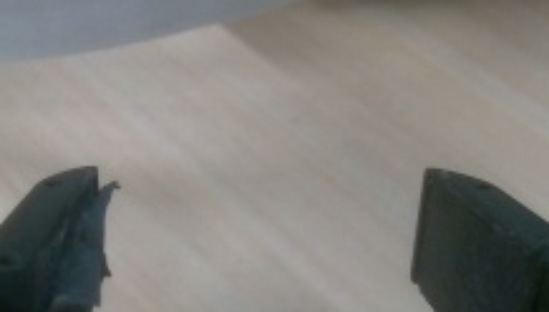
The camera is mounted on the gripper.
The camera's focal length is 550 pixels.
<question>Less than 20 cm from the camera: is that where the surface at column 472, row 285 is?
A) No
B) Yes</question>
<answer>B</answer>
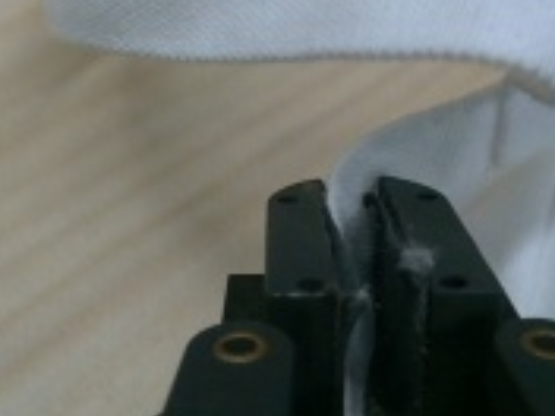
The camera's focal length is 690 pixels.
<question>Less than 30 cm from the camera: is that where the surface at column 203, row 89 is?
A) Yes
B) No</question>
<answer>A</answer>
